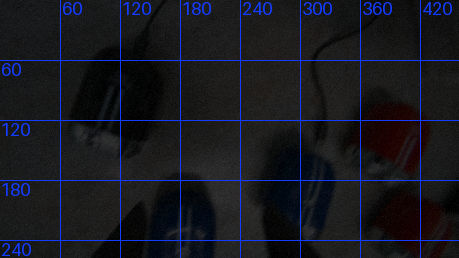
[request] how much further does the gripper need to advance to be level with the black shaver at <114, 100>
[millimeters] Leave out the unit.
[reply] 47
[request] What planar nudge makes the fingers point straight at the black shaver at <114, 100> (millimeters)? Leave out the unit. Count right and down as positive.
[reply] (-60, -37)
